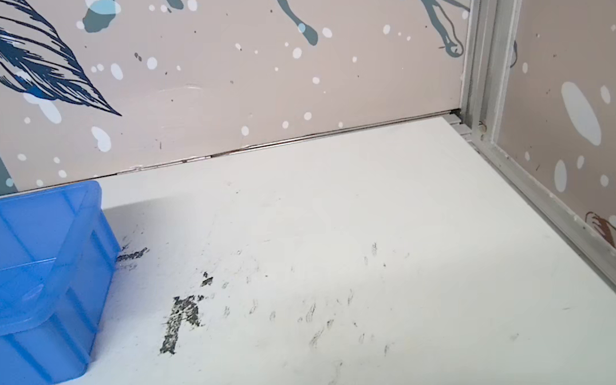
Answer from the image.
point <259, 275> depth from viewpoint = 11.3 inches
camera distance point <238, 133> minus point <43, 317> = 11.3 inches
point <567, 72> z distance from camera = 14.0 inches
how much farther point <598, 199> is than point <431, 375> = 5.0 inches
point <431, 375> to point <598, 199> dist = 9.8 inches
